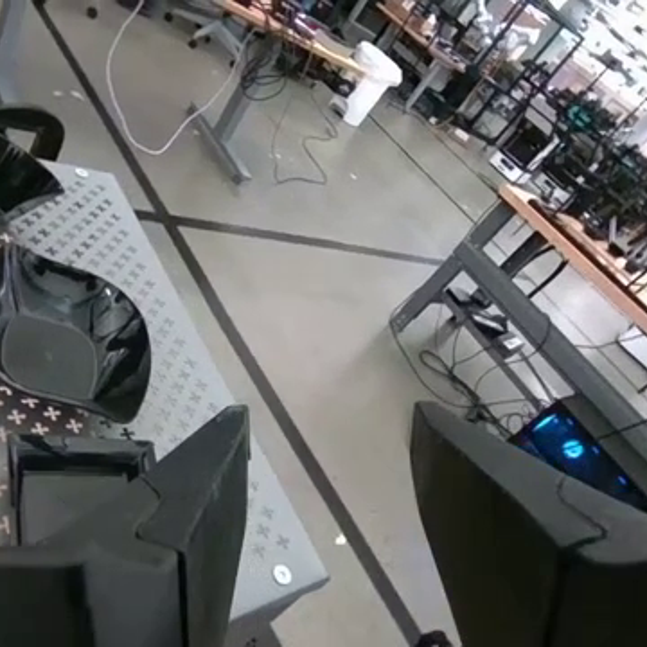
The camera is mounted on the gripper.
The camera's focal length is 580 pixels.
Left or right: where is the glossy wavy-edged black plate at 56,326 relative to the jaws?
Left.
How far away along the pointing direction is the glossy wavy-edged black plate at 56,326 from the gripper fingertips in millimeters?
163 mm.
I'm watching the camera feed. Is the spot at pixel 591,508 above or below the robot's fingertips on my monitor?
Below.
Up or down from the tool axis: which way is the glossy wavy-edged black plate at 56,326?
Down.
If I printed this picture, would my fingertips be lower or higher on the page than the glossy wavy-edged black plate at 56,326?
Lower.
